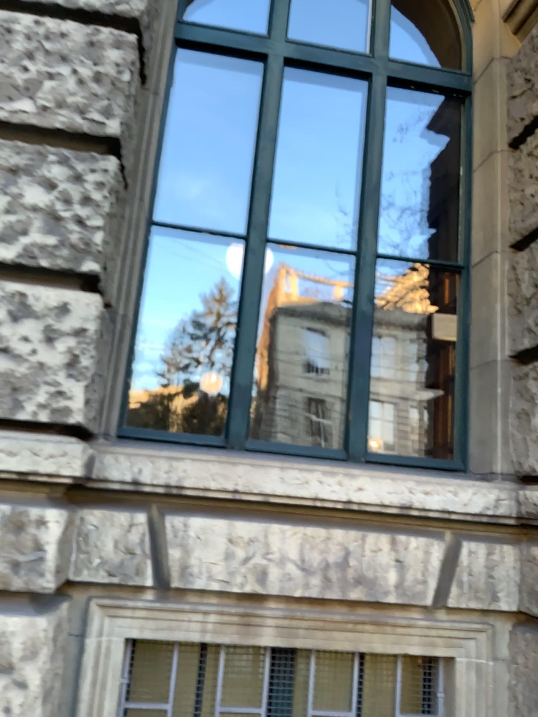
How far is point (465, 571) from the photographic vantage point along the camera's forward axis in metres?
2.30

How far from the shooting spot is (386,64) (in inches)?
123

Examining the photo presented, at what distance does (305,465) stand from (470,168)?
1.67 m

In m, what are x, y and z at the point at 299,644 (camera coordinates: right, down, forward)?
(0.12, 1.12, 2.31)

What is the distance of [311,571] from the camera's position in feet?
7.29

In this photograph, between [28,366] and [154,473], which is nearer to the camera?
[28,366]

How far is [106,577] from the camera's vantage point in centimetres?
214

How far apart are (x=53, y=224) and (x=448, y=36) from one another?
2.74 metres

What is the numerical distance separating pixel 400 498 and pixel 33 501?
131 centimetres

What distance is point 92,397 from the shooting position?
7.39ft

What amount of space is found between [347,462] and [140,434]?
840mm

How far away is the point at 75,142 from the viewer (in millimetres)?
2152

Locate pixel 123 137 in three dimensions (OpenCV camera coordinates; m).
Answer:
(-0.55, -0.81, 2.28)

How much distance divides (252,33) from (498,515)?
2.55 m

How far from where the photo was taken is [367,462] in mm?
2414

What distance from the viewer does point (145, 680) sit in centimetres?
227

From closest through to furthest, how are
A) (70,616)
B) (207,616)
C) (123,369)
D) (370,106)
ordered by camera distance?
(70,616) → (207,616) → (123,369) → (370,106)

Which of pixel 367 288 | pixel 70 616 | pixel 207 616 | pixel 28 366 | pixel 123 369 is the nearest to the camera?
pixel 28 366

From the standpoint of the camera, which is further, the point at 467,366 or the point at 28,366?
the point at 467,366

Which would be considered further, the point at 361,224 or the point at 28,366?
the point at 361,224

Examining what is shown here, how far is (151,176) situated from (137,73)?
0.43 metres

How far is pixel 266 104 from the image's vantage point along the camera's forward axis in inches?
117

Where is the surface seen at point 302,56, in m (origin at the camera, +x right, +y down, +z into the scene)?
(0.18, -1.53, 3.12)
